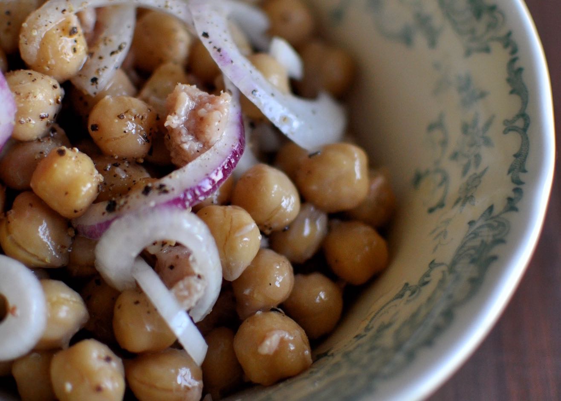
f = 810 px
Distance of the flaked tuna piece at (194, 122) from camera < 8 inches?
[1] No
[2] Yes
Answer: [2] Yes
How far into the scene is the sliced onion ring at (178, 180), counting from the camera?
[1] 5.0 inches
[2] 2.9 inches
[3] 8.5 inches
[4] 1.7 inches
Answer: [1] 5.0 inches
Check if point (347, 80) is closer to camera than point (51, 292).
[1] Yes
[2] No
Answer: [2] No
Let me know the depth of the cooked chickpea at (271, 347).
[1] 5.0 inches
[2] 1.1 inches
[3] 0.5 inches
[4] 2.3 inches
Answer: [1] 5.0 inches
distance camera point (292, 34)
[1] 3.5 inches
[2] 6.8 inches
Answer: [2] 6.8 inches
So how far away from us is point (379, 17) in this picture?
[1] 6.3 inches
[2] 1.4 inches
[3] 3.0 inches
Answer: [1] 6.3 inches
